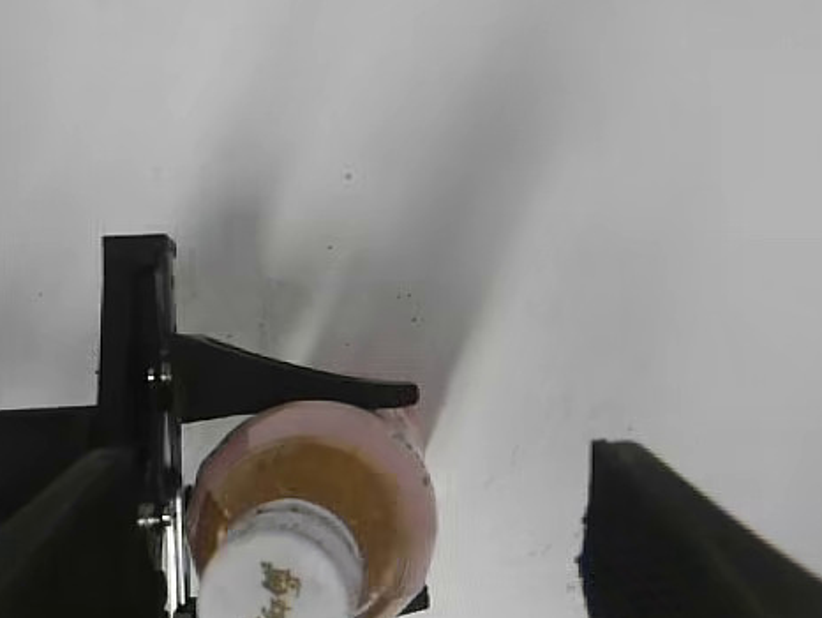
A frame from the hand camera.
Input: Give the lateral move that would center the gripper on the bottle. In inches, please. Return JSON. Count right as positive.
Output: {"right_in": -0.4}
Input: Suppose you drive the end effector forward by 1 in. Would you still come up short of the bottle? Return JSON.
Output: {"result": true}
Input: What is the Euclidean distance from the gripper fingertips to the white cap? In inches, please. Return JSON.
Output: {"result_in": 1.7}
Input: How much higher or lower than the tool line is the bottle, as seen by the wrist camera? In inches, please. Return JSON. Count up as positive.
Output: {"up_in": -1.2}
